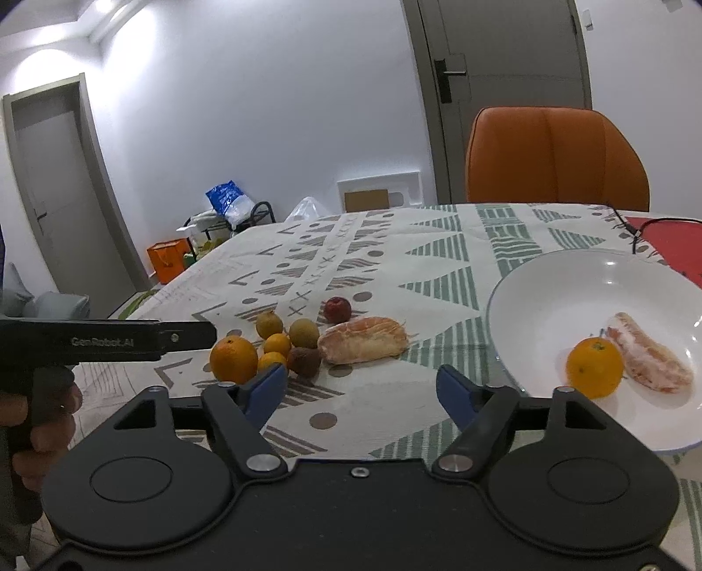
the peeled pomelo segment estimated length ... 0.069 m.
the peeled pomelo segment width across ... 0.036 m.
camera-to-white bowl distance ... 0.240 m.
more remote of the red fruit and the orange chair ... The orange chair.
